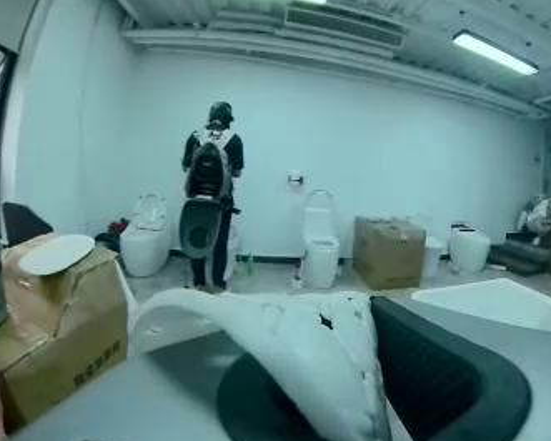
Query: Say whether the spot at pixel (170, 173) is located less than 8 feet from the camera that shot this.
Result: No
Query: What's the length of the vector from the spot at pixel (543, 109) to the spot at pixel (430, 25)? Round it. Don't use digits.
Result: Nine feet
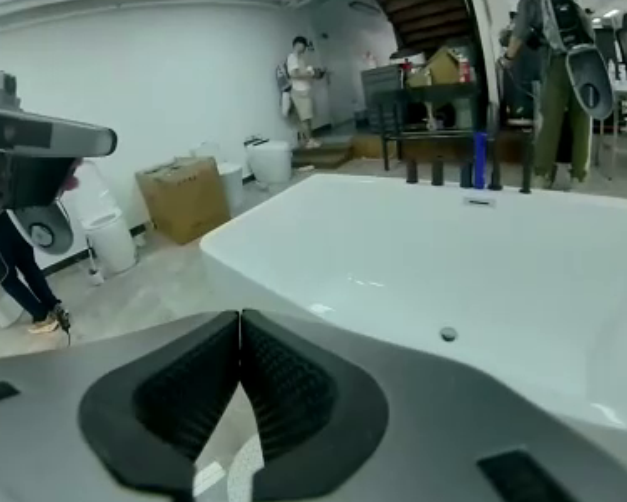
Query: Say whether the spot at pixel (122, 276) is located less than 2.4 feet from the camera that shot this.
Result: No
Query: What's the length of the vector from the spot at pixel (293, 62) to the spot at pixel (122, 276)? Round it. Don't use digits.
Result: Twelve feet
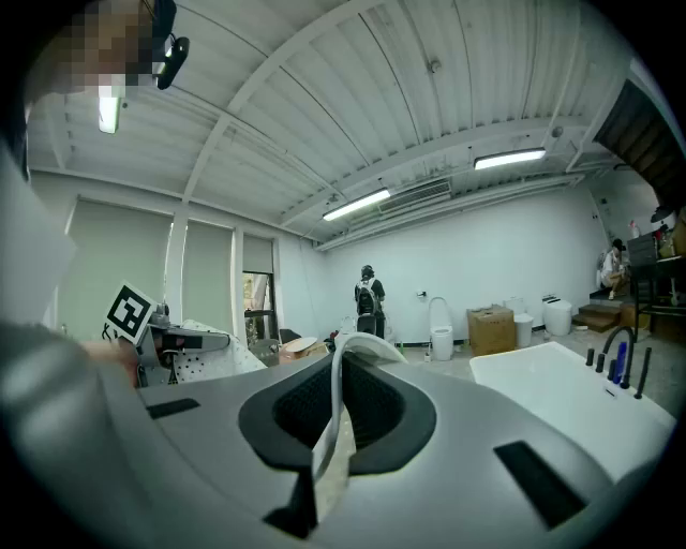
Query: Say whether the spot at pixel (254, 193) is located less than 6 feet from the camera that shot this.
Result: No
Query: What's the length of the vector from the spot at pixel (389, 296) to the spot at pixel (478, 260)? Round it. Don't use digits.
Result: Six feet
